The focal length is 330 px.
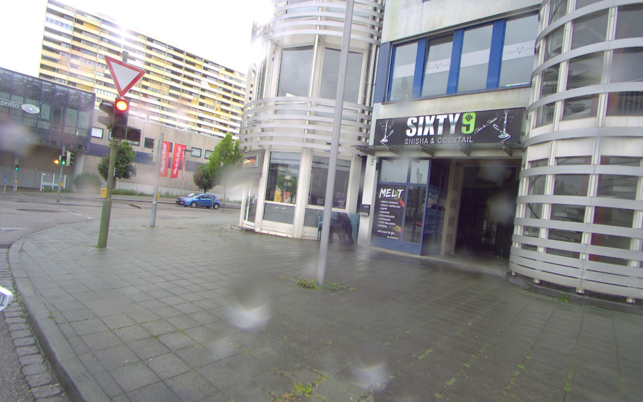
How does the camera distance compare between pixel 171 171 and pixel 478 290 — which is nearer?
pixel 478 290

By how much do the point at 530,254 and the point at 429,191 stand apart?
4.04 metres

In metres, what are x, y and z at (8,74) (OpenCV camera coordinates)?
(-33.85, -14.04, 35.62)

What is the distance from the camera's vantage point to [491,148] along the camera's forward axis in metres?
9.27

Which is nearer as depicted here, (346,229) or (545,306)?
(545,306)

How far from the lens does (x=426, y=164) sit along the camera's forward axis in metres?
10.7

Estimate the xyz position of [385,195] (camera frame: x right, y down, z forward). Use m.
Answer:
(2.20, -0.48, 11.56)

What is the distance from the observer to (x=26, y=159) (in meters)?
42.9

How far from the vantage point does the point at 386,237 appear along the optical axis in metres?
11.4

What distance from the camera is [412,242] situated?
10.8 meters

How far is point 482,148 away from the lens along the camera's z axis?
9.44 meters

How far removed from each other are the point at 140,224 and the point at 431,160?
10750mm

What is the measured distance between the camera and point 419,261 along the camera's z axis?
959 centimetres

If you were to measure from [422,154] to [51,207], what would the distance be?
18.2m

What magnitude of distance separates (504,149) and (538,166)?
3.13 feet

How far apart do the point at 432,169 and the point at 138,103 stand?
8.44 meters

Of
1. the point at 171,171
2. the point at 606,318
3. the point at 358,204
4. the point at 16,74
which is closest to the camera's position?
the point at 606,318

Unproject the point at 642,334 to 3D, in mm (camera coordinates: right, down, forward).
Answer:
(4581, 1714, 4735)

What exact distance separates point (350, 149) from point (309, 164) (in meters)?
1.62

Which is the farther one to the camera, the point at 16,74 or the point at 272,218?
the point at 16,74

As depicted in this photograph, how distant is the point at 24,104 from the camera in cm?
3671

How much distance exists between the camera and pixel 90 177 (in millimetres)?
41755

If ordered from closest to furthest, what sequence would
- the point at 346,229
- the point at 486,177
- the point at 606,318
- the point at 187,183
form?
the point at 606,318
the point at 346,229
the point at 486,177
the point at 187,183
